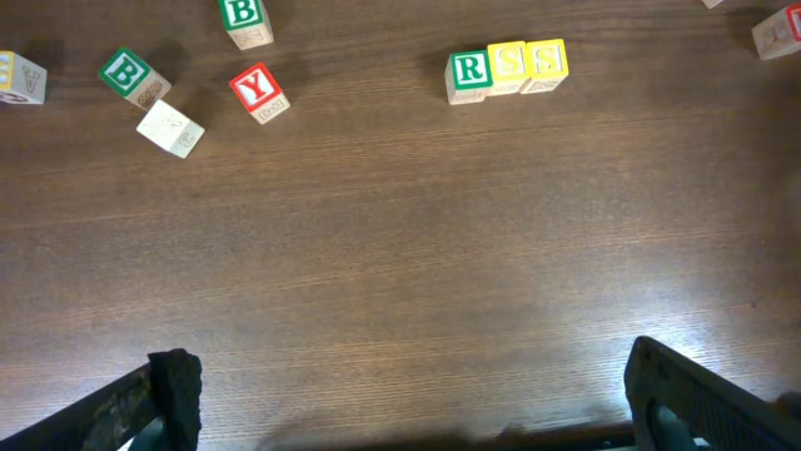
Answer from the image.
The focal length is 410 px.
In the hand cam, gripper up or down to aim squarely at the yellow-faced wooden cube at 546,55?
up
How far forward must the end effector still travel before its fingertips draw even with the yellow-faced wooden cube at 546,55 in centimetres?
27.2 cm
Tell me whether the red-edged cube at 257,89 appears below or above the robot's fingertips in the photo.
above
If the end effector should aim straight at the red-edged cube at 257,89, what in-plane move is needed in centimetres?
11.0 cm to the left, 3.0 cm up
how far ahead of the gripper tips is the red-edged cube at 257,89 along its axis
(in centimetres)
25.2 cm
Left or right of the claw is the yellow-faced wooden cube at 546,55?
right
